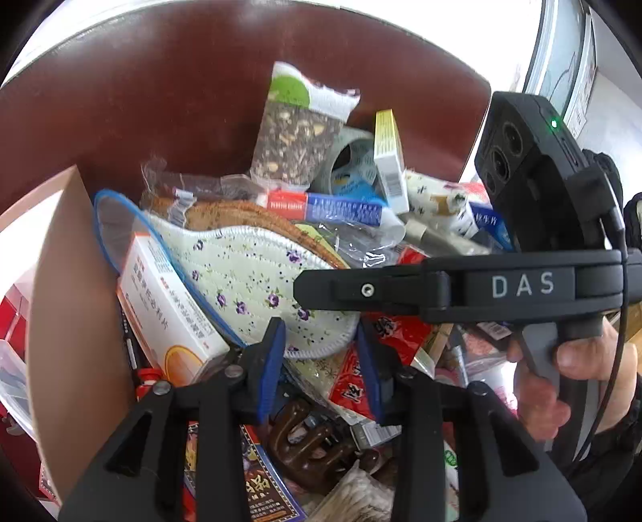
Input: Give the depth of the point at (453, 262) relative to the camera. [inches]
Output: Approx. 2.4 in
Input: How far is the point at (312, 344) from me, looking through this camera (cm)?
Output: Approx. 11.0 cm
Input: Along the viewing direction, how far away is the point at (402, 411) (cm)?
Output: Approx. 6.6 cm
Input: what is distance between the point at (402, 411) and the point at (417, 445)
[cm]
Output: Approx. 2.0 cm
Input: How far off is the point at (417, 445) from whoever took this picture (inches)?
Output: Approx. 1.8 in
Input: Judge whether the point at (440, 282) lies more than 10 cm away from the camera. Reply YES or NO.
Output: NO
